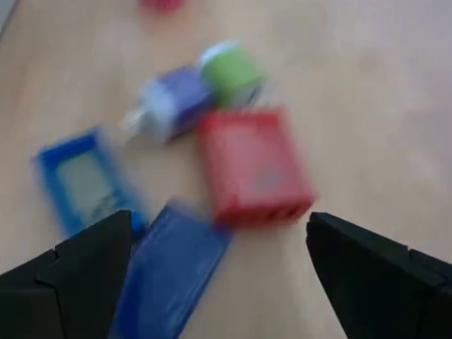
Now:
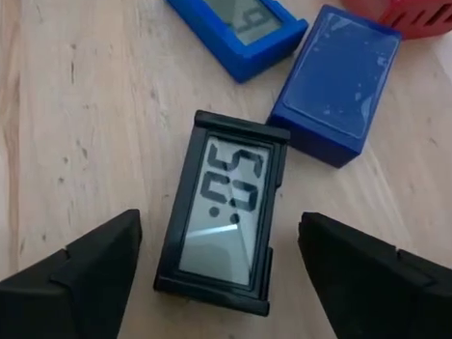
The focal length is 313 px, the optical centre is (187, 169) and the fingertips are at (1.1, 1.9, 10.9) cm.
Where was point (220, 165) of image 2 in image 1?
out of view
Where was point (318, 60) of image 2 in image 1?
[154, 254]
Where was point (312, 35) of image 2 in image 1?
[151, 230]
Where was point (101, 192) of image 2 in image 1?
out of view
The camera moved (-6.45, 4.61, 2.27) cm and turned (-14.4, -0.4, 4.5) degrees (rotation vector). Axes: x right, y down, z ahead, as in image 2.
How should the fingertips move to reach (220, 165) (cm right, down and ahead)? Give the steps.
Match in image 1: out of view, so can't triangulate
Depth by eye ≈ 10.9 cm
Right of the camera = (x - centre x) * depth / focal length = (220 - 187) * 10.9 / 313 = 1.1 cm
Down from the camera = (y - centre y) * depth / focal length = (165 - 169) * 10.9 / 313 = -0.1 cm
From the fingertips = (right, down, depth) - fingertips = (1.1, -0.1, 10.9) - (1.1, 1.9, 10.9) = (0.0, -2.0, 0.0) cm
If I closed now, would that point be between the fingertips? no
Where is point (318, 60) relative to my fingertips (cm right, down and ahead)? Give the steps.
Match in image 1: (154, 254)
Lens distortion: small
Corrected for the turn = (154, 254) rotated by (14.4, 0.4, -4.5) degrees = (161, 176)
Shift in x = 161 - 318 = -157 px
Pixels from centre = 161 - 187 = -26 px
Depth = (focal length * move right - pixels from centre * move ahead) / shift = (313 * (-6.45) - (-26) * 2.27) / (-157) = (-2018.85 - (-59.02)) / (-157) = -1959.83 / (-157) = 12.5 cm
Right of the camera = (x - centre x) * depth / focal length = (318 - 187) * 12.5 / 313 = 5.2 cm
Down from the camera = (y - centre y) * depth / focal length = (60 - 169) * 12.5 / 313 = -4.4 cm
From the fingertips = (right, down, depth) - fingertips = (5.2, -4.4, 12.5) - (1.1, 1.9, 10.9) = (4.1, -6.3, 1.6) cm
If I closed now, would that point be between the fingertips? no
